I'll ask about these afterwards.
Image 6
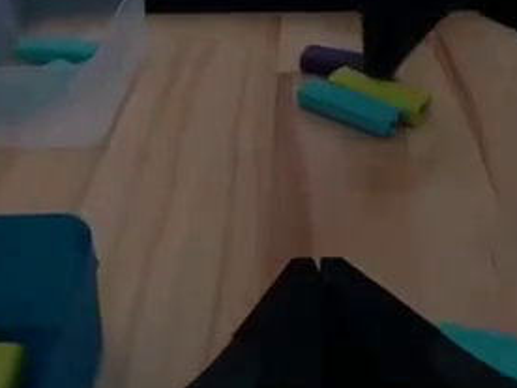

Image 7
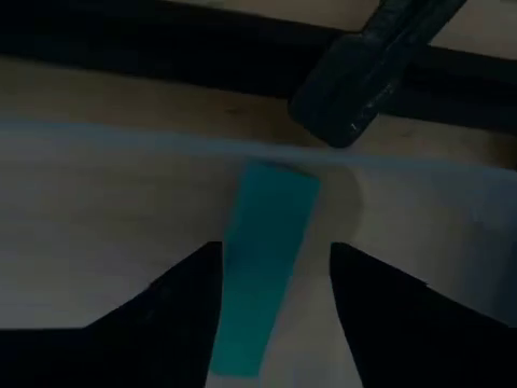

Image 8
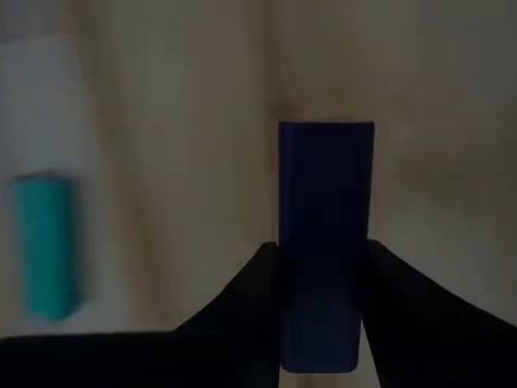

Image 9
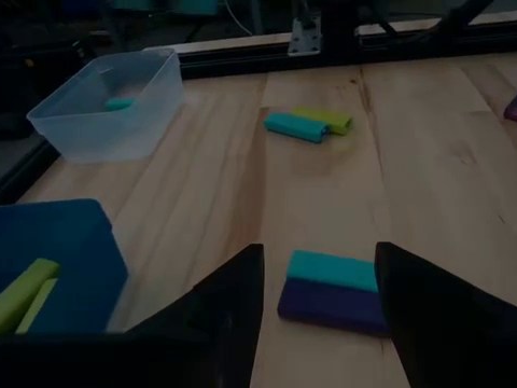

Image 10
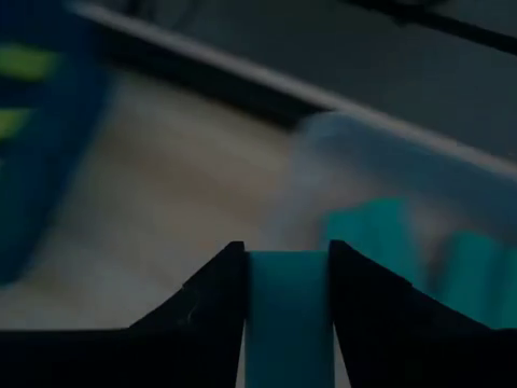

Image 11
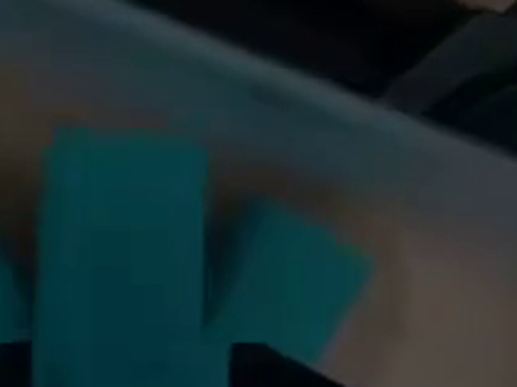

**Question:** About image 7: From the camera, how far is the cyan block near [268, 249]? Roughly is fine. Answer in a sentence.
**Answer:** The z-distance from the camera to the cyan block near [268, 249] is 12cm.

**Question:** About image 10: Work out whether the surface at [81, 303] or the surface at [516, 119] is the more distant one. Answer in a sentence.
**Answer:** Ranking the surface at [81, 303] and the surface at [516, 119] by depth, the farther comes out as the surface at [516, 119].

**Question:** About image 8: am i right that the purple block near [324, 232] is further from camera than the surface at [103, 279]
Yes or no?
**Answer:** No

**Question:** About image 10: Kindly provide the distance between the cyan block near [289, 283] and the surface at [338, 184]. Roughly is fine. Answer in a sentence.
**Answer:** The cyan block near [289, 283] and the surface at [338, 184] sit about 15cm from each other.

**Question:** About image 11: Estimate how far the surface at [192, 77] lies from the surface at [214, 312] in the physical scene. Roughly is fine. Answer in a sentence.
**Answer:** The direct distance between the surface at [214, 312] and the surface at [192, 77] works out to 4cm.

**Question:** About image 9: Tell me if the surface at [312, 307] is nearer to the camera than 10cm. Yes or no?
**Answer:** No

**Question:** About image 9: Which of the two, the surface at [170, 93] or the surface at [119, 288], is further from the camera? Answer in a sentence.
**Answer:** Between the surface at [170, 93] and the surface at [119, 288], the more distant from the lens is the surface at [170, 93].

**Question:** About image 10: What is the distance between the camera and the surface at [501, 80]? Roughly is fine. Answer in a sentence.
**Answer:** The scene depth at the surface at [501, 80] is 91cm.

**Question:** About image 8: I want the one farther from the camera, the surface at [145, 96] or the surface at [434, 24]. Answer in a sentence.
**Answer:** Between the surface at [145, 96] and the surface at [434, 24], the object deeper in the scene is the surface at [145, 96].

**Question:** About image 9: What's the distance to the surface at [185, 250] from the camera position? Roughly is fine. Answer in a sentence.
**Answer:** The surface at [185, 250] has a depth from the camera of 30cm.

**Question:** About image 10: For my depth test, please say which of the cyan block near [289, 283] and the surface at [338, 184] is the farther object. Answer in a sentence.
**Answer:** Of the cyan block near [289, 283] and the surface at [338, 184], the camera is farther from the surface at [338, 184].

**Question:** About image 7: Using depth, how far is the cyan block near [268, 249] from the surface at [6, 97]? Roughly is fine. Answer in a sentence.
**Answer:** Going straight from the cyan block near [268, 249] to the surface at [6, 97] covers 10cm.

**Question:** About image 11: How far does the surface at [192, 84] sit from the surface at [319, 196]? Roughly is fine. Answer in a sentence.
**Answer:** The direct distance between the surface at [319, 196] and the surface at [192, 84] works out to 3cm.

